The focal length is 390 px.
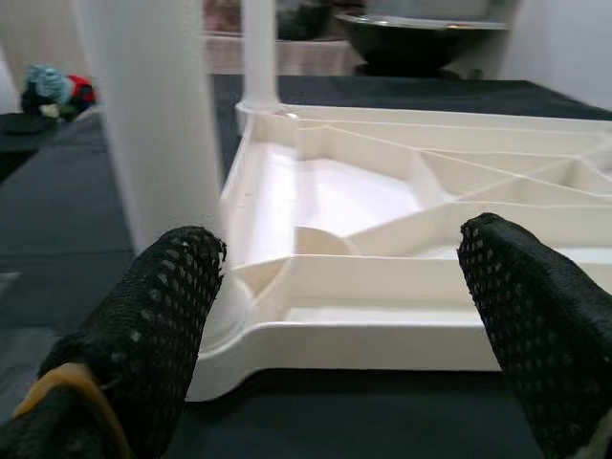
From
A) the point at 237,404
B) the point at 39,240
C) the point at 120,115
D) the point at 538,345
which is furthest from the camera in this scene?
the point at 39,240

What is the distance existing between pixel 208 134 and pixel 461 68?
37.30 inches

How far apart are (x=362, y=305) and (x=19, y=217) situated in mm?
250

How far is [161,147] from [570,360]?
11.1 cm

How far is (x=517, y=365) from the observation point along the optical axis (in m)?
0.073

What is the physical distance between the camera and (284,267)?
0.196 m

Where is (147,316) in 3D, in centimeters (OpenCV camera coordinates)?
(-2.7, 1.5, 6.4)

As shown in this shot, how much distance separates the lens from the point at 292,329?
162 mm

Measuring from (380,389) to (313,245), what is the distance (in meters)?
0.085

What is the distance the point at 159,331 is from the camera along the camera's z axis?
0.214ft

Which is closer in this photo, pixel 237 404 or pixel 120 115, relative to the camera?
pixel 120 115

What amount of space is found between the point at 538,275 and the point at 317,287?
14.4cm

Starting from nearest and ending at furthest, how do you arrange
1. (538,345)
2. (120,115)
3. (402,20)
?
(538,345) < (120,115) < (402,20)

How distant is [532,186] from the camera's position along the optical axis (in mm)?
307

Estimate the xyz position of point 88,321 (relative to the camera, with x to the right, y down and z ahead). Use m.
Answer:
(-0.035, 0.016, 0.062)

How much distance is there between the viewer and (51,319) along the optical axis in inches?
7.69

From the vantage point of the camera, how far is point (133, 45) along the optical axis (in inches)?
4.04

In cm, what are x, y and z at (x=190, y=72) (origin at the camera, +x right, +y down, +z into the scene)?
(-3.4, -4.4, 11.3)

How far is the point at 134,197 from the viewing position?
0.126 metres

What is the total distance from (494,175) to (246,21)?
26.6 centimetres

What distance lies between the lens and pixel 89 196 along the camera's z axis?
308 mm
